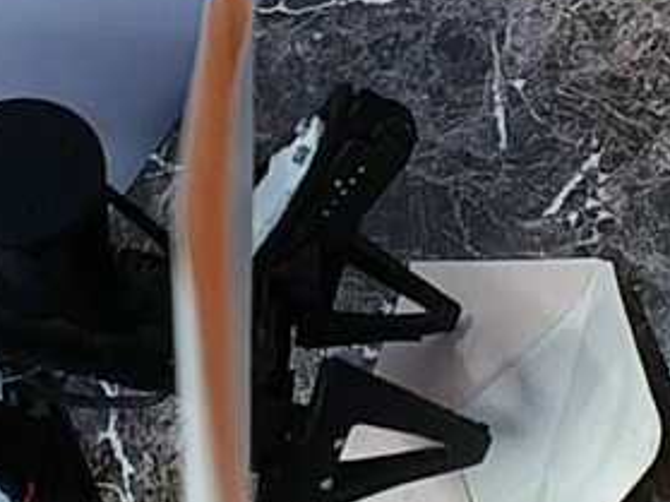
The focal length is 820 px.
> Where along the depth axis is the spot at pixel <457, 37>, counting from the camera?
19.2 in.
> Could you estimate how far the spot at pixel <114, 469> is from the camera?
20.5 in.
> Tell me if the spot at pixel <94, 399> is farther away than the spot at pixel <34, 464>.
No.
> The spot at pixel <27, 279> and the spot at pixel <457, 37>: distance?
12.9 in.
